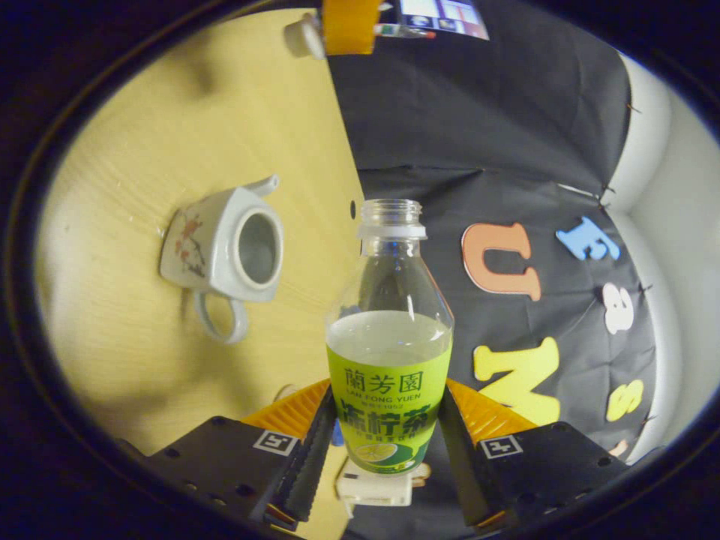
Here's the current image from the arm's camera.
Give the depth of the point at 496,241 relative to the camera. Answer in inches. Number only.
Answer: 31.2
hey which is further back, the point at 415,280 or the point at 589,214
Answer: point at 589,214
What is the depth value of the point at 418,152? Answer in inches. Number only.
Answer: 35.3
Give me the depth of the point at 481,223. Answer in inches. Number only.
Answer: 32.8
